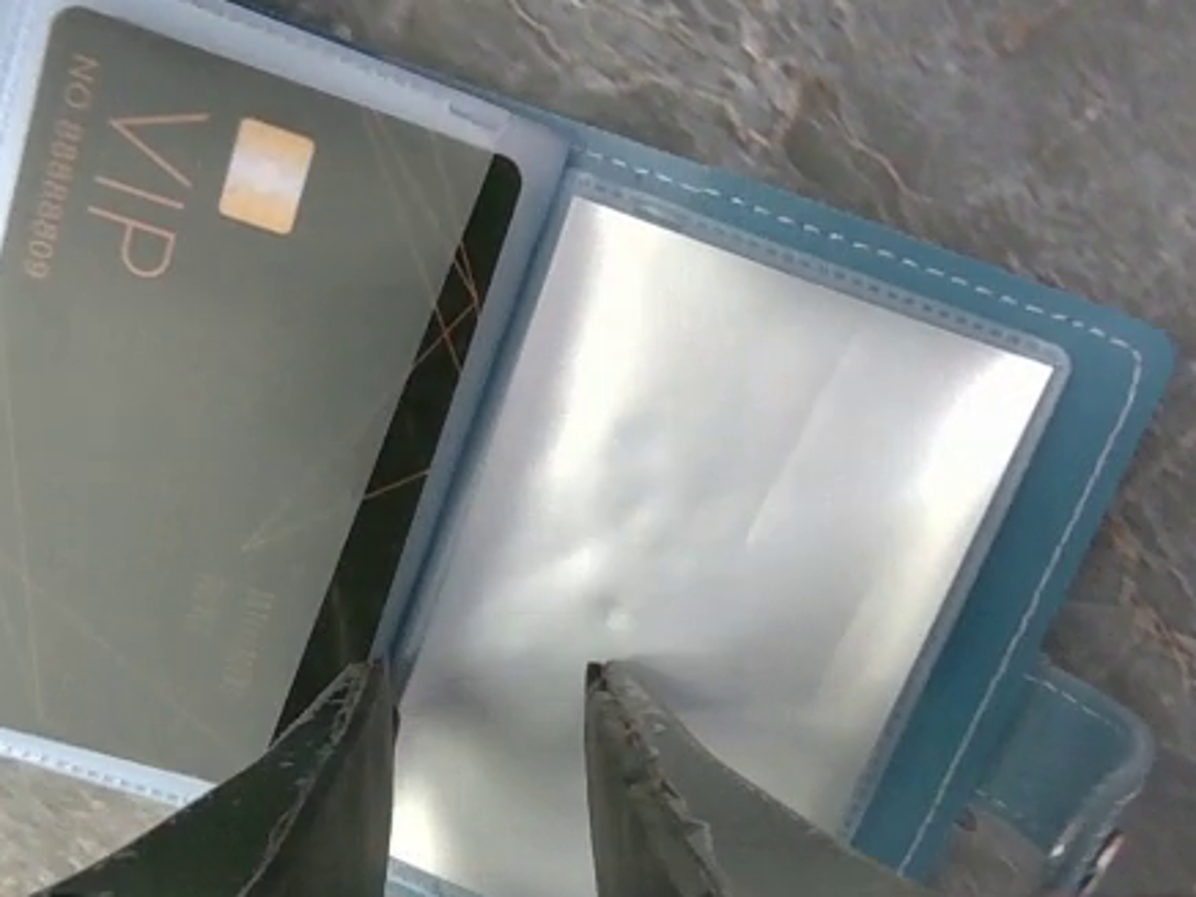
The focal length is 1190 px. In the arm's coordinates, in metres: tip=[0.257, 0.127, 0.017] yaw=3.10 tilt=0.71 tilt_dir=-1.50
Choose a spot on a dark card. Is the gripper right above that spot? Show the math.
Dark card: at (165, 467)
Spot straight below the gripper: (490, 673)
Gap right in the image ≈ -0.038 m
Gap up in the image ≈ 0.027 m
Image right, in the arm's axes = (cos(yaw), sin(yaw)) = (cos(3.10), sin(3.10)) = (-0.999, 0.042)
Image up, in the arm's axes = (-sin(yaw), cos(yaw)) = (-0.042, -0.999)
Move = gap right × image right + gap up × image up = -0.038 × (-0.999, 0.042) + 0.027 × (-0.042, -0.999) = (0.037, -0.029) m
New position = tip + move = (0.257, 0.127) + (0.037, -0.029) = (0.294, 0.098) m
Distance to move = √(0.037² + (-0.029)²) = 0.047 m
Lined up (within 0.02 m)? 0.047 ≥ 0.02, so no
